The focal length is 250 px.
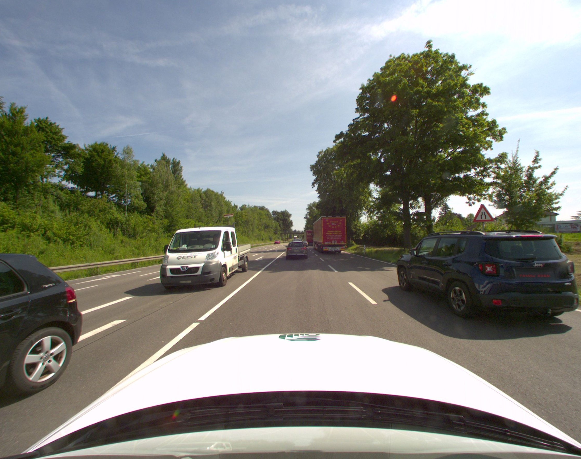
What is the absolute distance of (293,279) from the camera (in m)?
9.74

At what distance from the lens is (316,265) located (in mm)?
14524

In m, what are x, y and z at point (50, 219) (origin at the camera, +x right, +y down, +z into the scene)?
(-24.64, -1.04, 26.39)

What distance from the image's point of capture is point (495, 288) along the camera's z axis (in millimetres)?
3817

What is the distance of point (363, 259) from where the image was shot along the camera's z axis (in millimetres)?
19103

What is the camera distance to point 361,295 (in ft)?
21.5

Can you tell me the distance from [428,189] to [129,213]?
38142 mm

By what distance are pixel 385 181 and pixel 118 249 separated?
27079 mm

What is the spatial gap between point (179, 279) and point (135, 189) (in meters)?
33.6

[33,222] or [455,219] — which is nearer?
[33,222]

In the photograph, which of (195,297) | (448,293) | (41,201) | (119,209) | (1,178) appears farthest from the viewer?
(119,209)

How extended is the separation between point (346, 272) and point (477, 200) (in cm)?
1711

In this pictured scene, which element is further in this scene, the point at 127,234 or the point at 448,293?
the point at 127,234

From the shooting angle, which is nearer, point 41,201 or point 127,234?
point 41,201

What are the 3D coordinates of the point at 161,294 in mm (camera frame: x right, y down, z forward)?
(-4051, 1998, 7867)

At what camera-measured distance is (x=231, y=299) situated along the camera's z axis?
6628mm

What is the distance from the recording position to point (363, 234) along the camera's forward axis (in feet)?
141

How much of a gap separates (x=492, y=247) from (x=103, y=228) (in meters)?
36.0

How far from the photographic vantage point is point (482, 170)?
17.8 m

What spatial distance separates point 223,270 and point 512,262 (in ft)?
25.1

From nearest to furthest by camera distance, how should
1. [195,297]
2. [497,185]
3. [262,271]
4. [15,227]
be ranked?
[195,297] < [262,271] < [497,185] < [15,227]

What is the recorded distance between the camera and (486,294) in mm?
4023

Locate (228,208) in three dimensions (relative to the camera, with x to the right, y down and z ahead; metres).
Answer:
(-17.81, -5.83, 72.86)
